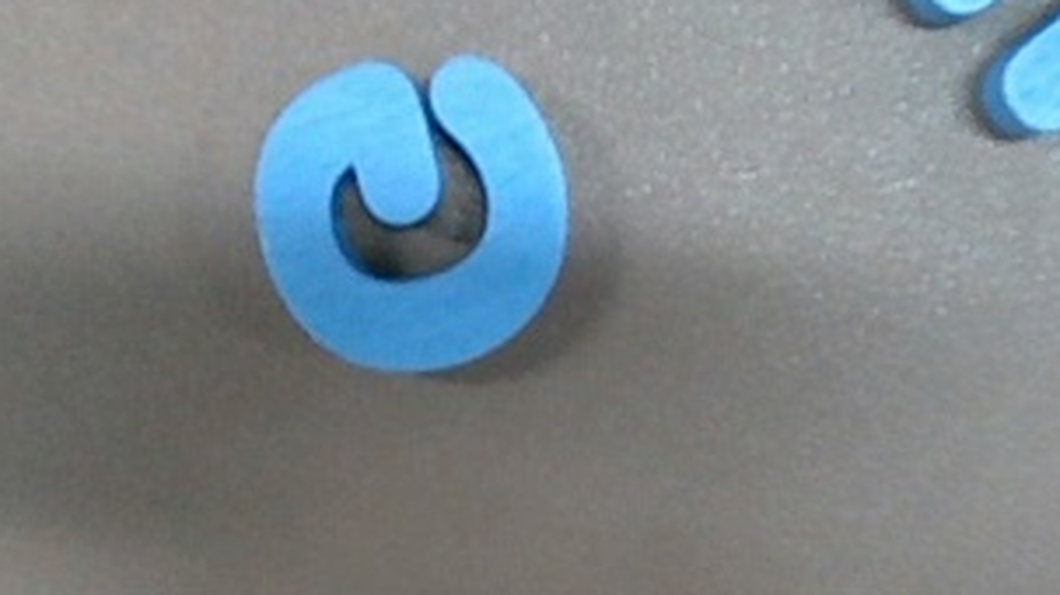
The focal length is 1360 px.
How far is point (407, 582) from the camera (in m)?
0.147
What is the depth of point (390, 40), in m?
0.139
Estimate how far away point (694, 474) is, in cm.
14.3
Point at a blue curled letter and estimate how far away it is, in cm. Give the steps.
Location: (358, 127)
Opposite edges: (260, 227), (564, 206)
Span in pixels = √((564 − 260)² + (227 − 206)²) = 305 px
Actual span ≈ 3.1 cm
Depth = focal length × actual span / span in pixels = 1360 × 3.1 / 305 = 13.8 cm
